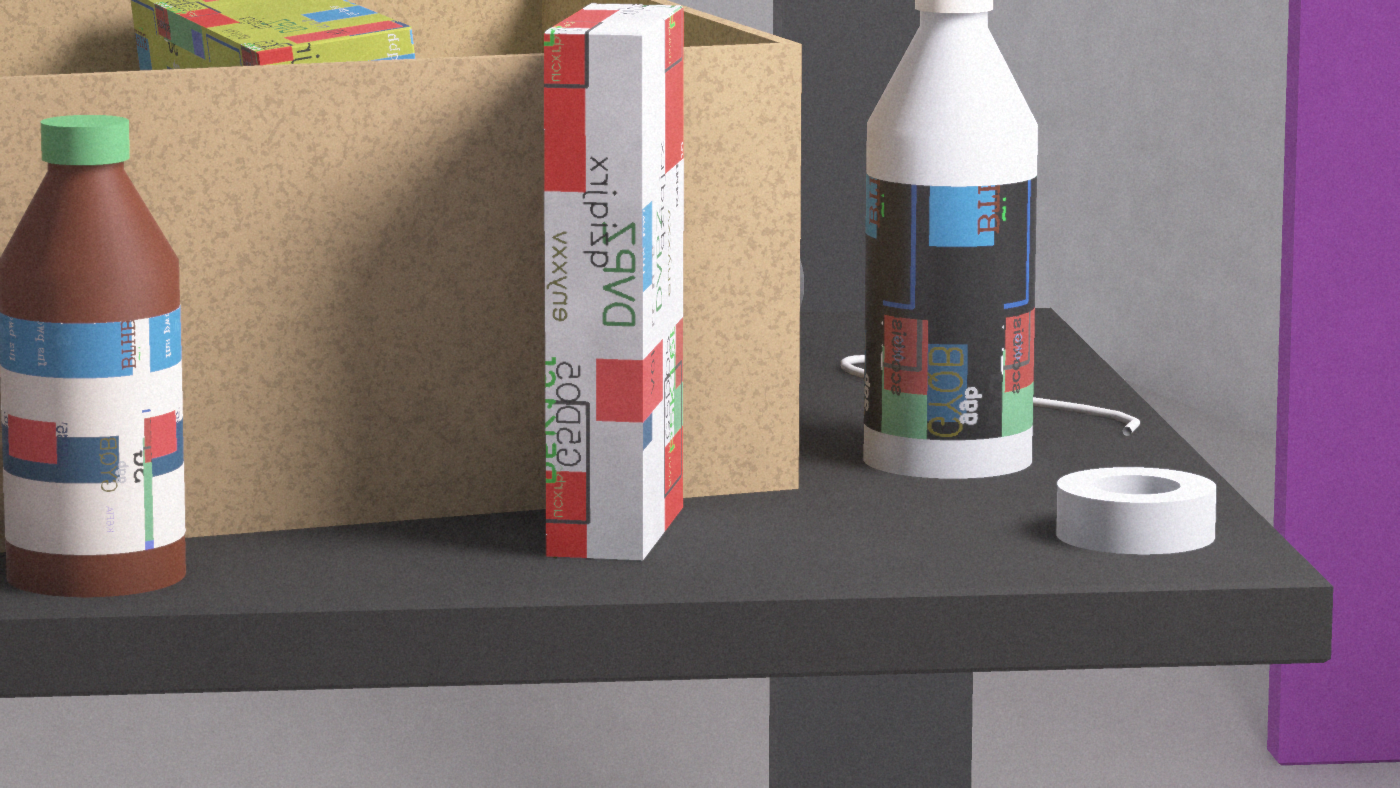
The box @ [613, 279] has a depth from the camera of 1.55 meters.
The point at [342, 505] and the box @ [613, 279] sit about 0.15 meters from each other.
Taking depth into account, the point at [160, 706] and the bottle @ [950, 256] are 3.01 meters apart.
The scene depth at the bottle @ [950, 256] is 1.69 meters.
The depth of the point at [860, 184] is 3.24 meters.
In camera coordinates, the point at [852, 230] has a depth of 3.25 meters.
From the lens, the point at [197, 230] is about 1.59 meters away.
Behind the point at [789, 481], at a greater camera distance, sits the point at [160, 706], by 2.91 meters.
